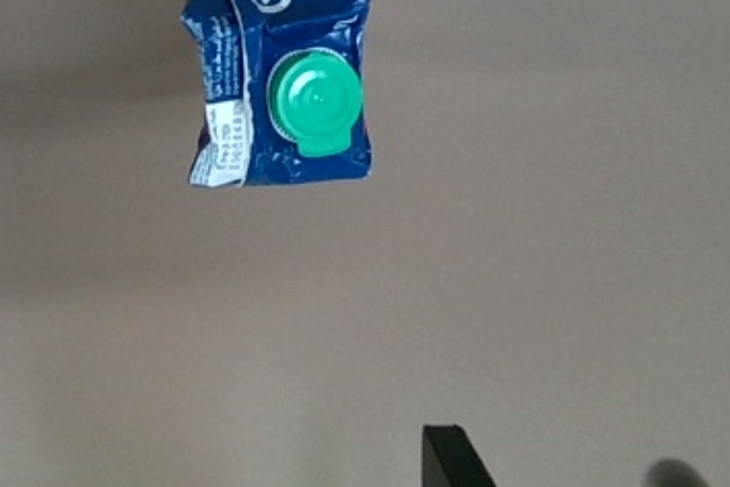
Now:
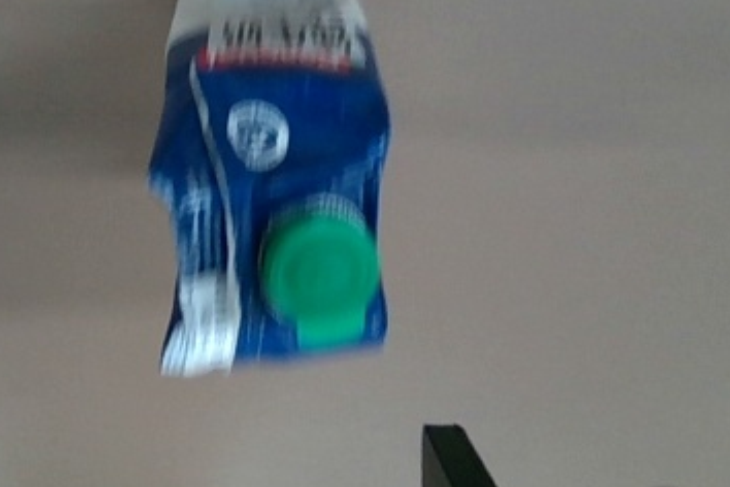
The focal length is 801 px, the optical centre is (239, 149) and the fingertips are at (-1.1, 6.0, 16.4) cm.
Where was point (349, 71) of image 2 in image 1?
out of view
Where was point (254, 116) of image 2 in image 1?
out of view
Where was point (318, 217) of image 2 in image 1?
[314, 57]
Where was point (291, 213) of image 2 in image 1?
[293, 55]
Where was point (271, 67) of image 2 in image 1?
out of view
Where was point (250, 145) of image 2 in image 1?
out of view
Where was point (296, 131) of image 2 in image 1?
out of view
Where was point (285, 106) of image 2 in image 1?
out of view
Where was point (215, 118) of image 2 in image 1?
out of view
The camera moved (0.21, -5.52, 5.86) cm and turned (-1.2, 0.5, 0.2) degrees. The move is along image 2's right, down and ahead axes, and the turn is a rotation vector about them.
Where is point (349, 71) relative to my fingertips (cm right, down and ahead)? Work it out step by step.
Same point in image 1: out of view, so can't triangulate
Depth ~ 23.3 cm
Right of the camera = (x - centre x) * depth / focal length = (349 - 239) * 23.3 / 801 = 3.2 cm
Down from the camera = (y - centre y) * depth / focal length = (71 - 149) * 23.3 / 801 = -2.3 cm
Offset = (right, down, depth) - fingertips = (3.2, -2.3, 23.3) - (-1.1, 6.0, 16.4) = (4.3, -8.3, 6.9) cm
Between the fingers? no
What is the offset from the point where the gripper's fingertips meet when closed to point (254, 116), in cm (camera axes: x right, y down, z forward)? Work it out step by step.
Same point in image 1: out of view, so can't triangulate
Depth ~ 21.6 cm
Right of the camera = (x - centre x) * depth / focal length = (254 - 239) * 21.6 / 801 = 0.4 cm
Down from the camera = (y - centre y) * depth / focal length = (116 - 149) * 21.6 / 801 = -0.9 cm
Offset = (right, down, depth) - fingertips = (0.4, -0.9, 21.6) - (-1.1, 6.0, 16.4) = (1.5, -6.9, 5.2) cm
Between the fingers? no
